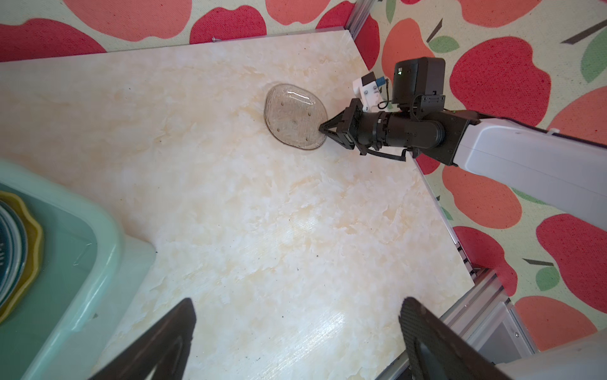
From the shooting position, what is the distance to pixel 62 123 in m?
0.345

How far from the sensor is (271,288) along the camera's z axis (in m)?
0.372

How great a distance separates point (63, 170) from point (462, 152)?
57.3cm

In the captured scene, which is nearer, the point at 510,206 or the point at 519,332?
the point at 510,206

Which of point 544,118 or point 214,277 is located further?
point 544,118

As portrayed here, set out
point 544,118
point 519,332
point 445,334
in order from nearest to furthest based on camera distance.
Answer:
point 445,334, point 544,118, point 519,332

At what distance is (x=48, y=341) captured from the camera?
0.145m

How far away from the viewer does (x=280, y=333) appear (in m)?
0.358

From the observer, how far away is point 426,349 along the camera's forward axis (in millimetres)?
78

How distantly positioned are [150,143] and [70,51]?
0.218m

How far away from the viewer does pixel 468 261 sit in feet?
1.756

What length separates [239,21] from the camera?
0.483 metres

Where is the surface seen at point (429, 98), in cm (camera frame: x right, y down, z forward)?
(19.4, -12.1, 31.4)

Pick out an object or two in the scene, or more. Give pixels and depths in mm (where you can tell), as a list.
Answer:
- mint-green plastic bin [98,236]: 167 mm
- clear glass oval plate [292,117]
- teal patterned plate [11,249]

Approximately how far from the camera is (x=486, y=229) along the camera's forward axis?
1.692 ft

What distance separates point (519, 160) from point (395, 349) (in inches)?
14.70

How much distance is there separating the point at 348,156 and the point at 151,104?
0.411 m

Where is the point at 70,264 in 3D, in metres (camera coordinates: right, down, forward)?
(-0.323, 0.104, 0.300)
